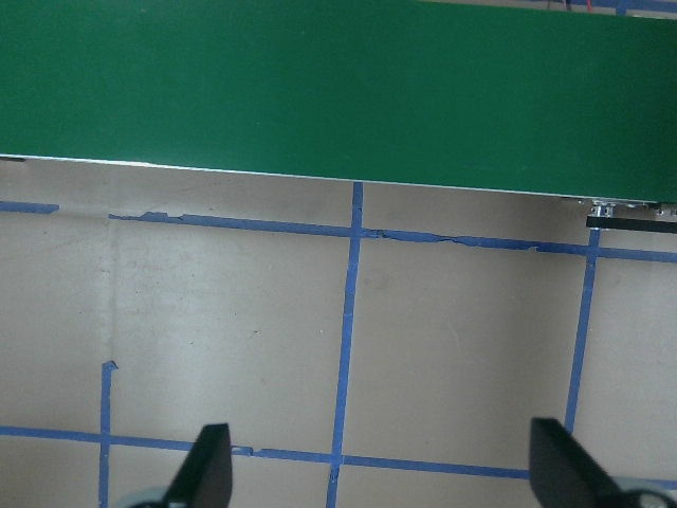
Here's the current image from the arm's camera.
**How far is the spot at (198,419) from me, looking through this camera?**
52.6 cm.

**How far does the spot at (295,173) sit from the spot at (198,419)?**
29.4 cm.

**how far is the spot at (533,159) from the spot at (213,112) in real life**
27.5 cm.

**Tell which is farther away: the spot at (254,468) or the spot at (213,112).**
The spot at (254,468).

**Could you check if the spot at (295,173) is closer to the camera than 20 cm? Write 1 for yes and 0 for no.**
0

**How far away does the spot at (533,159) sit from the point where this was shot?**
41.5 cm.

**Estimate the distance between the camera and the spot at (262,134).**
41.7 cm.

